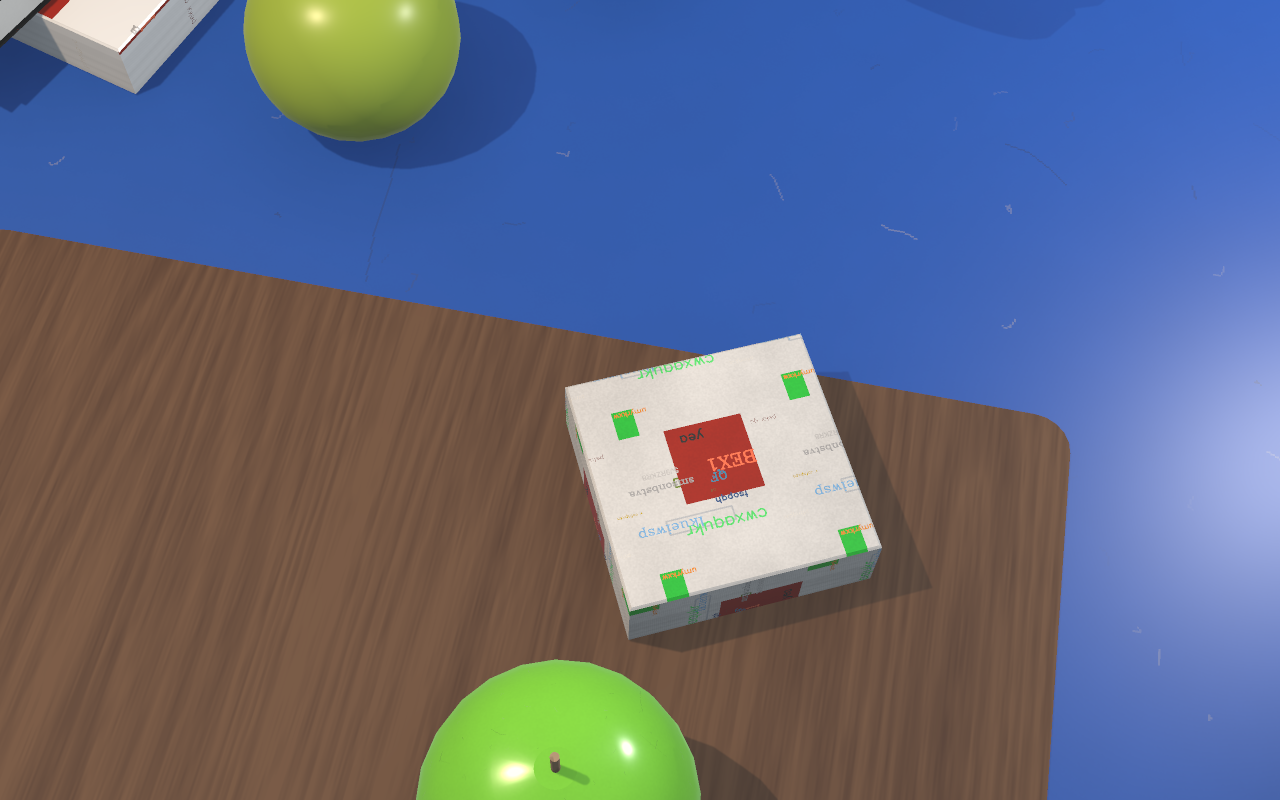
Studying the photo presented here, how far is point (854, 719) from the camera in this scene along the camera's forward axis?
0.478 metres

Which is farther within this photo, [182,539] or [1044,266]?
[1044,266]

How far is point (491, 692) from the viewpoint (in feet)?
1.369

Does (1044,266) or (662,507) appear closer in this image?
(662,507)

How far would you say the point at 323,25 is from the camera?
524 millimetres

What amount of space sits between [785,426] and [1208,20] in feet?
0.899

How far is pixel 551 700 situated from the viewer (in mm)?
408

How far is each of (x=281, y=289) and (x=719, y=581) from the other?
19.6 centimetres

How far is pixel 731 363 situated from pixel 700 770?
131 mm

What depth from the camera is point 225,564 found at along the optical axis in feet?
1.635

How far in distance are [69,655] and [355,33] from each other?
225 mm

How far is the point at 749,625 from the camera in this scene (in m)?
0.492

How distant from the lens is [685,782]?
0.412 metres

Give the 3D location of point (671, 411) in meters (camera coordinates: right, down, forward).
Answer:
(0.010, 0.004, 0.499)

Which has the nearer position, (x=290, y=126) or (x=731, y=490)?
(x=731, y=490)

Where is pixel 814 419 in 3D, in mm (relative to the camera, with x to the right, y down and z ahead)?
(57, 6, 499)

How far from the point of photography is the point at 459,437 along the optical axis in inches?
20.58

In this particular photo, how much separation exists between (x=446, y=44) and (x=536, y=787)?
277 mm

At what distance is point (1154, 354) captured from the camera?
1.789ft

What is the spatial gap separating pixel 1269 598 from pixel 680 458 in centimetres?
19.8

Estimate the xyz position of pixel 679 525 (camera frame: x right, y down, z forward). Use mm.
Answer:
(12, 39, 480)
